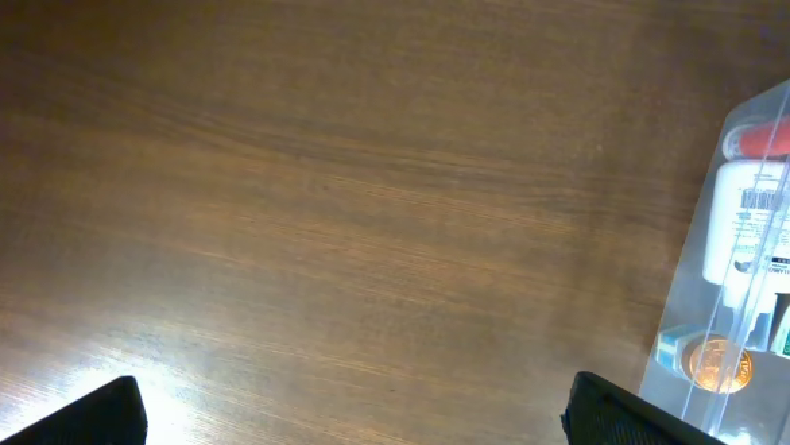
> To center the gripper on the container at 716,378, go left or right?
right
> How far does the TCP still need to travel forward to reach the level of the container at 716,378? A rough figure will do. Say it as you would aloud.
seventeen centimetres
